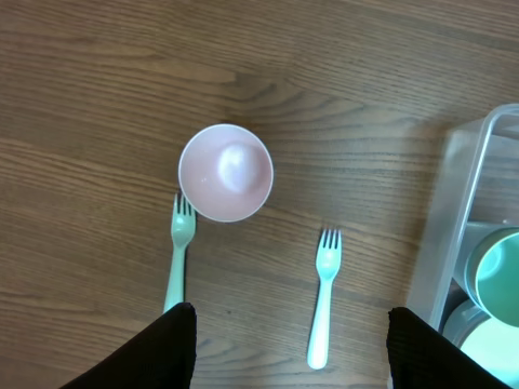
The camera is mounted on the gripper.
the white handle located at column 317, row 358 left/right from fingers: 2.4 cm to the right
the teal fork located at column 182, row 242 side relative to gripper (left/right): Left
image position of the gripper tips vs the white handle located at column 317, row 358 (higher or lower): Higher
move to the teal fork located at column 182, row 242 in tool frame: 11.8 cm to the left, 13.3 cm down, 23.6 cm forward
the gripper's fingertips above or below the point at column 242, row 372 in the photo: Above
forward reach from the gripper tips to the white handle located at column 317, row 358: 19.5 cm
